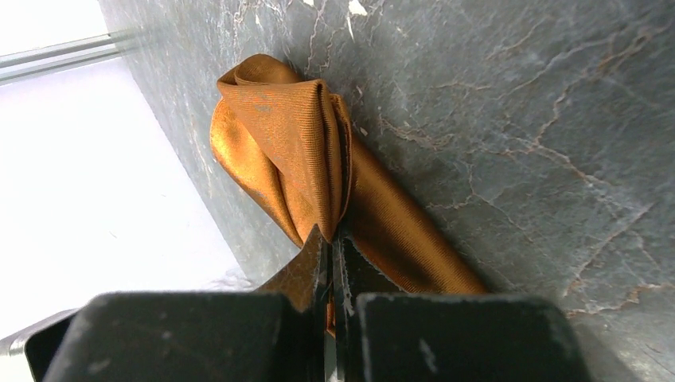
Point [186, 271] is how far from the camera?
23.1 in
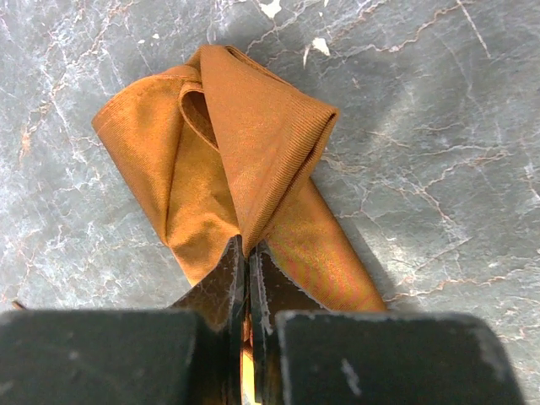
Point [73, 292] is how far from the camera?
12.7 in
